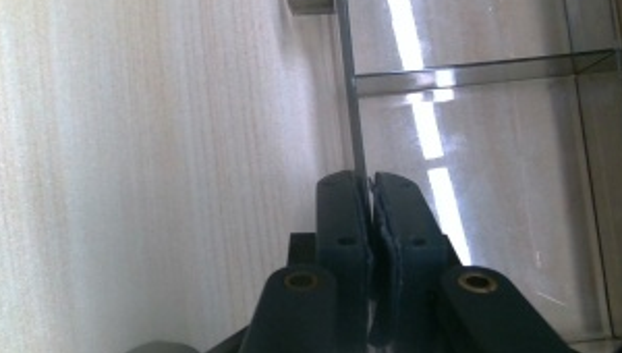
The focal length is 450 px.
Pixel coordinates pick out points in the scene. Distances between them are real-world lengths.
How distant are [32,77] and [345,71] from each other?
8.3cm

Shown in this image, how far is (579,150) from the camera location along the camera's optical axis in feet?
0.396

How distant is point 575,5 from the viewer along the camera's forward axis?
0.407ft

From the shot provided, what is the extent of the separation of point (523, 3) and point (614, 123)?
4.4 centimetres

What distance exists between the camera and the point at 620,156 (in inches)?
3.92

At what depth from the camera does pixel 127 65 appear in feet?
0.400

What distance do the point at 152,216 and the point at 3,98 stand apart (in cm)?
5.0

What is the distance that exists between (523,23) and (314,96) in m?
0.062

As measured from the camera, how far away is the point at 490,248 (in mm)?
119

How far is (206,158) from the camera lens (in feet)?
0.395

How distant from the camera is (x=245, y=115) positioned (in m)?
0.121

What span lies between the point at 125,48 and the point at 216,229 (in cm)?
5.4

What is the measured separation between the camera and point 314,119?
0.122 m

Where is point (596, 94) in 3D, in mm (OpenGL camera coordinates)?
(73, 21, -112)

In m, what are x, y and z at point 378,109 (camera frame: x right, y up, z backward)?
(0.018, 0.018, -0.122)

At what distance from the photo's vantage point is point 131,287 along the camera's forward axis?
0.118m

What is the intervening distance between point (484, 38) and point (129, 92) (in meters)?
0.097

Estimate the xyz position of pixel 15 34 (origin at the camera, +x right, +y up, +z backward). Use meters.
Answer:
(-0.079, 0.038, -0.122)
